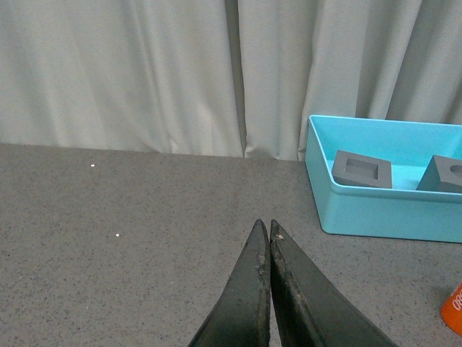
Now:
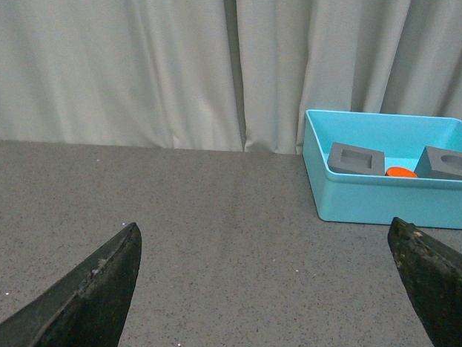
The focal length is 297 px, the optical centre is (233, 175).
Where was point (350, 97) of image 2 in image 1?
[355, 102]
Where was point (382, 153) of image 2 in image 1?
[388, 162]
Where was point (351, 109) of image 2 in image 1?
[356, 114]
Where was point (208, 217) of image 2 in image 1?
[206, 228]
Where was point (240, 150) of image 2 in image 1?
[240, 156]
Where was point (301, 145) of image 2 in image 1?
[303, 151]
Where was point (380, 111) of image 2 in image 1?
[386, 116]
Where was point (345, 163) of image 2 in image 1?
[351, 173]
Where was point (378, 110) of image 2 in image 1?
[384, 115]
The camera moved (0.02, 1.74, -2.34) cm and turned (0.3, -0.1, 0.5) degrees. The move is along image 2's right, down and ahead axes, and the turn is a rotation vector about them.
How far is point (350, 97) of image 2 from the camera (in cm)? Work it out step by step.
Same point in image 1: (355, 102)
Lens distortion: small
With the camera's turn undone = (355, 102) rotated by (-0.3, 0.1, -0.5) degrees = (355, 103)
Shift in y = 103 − 97 = 6 px, too small to triangulate
Estimated depth ≈ 60.4 cm
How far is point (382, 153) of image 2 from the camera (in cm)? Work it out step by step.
Same point in image 1: (388, 162)
Lens distortion: small
With the camera's turn undone = (388, 162) rotated by (-0.3, 0.1, -0.5) degrees = (389, 162)
Shift in y = 162 − 153 = 9 px, too small to triangulate
Estimated depth ≈ 52.0 cm
